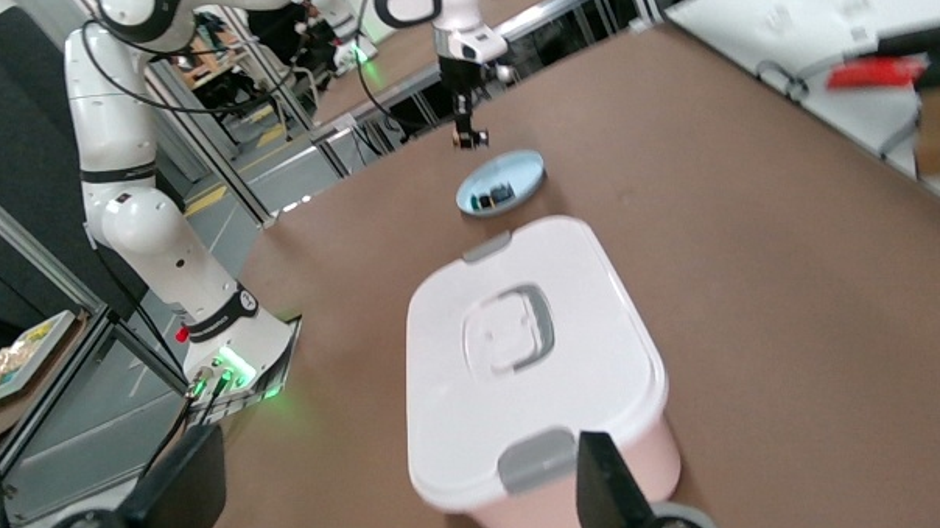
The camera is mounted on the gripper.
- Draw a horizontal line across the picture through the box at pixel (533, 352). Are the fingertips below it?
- yes
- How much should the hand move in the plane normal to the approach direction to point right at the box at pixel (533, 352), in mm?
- right 95 millimetres, down 104 millimetres
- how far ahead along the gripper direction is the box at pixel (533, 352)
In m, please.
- 0.381 metres
